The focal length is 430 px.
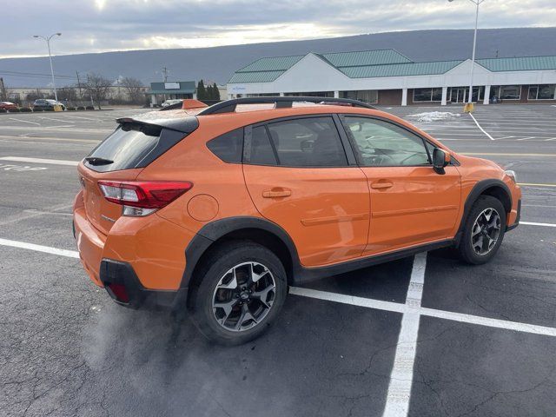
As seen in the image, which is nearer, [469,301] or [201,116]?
[201,116]

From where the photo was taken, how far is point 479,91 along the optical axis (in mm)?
58500

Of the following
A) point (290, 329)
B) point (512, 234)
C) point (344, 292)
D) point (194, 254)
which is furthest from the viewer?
point (512, 234)

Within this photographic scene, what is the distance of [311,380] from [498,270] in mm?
2688

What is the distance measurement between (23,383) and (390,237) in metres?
2.96

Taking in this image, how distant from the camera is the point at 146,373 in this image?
9.50 ft

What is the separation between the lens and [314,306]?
3.79m

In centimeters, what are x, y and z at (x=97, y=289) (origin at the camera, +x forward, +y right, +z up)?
(411, -172, -77)

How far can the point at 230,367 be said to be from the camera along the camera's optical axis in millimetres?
2967

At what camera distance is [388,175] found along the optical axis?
12.0 feet

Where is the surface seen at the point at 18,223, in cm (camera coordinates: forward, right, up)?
(628, -377, -22)

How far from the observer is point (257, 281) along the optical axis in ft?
10.6

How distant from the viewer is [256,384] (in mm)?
2787

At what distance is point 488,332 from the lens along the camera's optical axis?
333 centimetres

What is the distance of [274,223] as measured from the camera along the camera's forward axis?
3.10 m

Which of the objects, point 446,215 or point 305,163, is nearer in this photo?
point 305,163

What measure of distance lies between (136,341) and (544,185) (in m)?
8.33

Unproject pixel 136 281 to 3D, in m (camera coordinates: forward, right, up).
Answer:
(2.80, -0.92, -0.47)

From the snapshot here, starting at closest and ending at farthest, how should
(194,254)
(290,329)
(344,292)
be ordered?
(194,254) → (290,329) → (344,292)

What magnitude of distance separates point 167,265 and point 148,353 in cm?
77

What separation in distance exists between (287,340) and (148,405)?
1096mm

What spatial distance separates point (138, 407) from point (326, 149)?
2.25 m
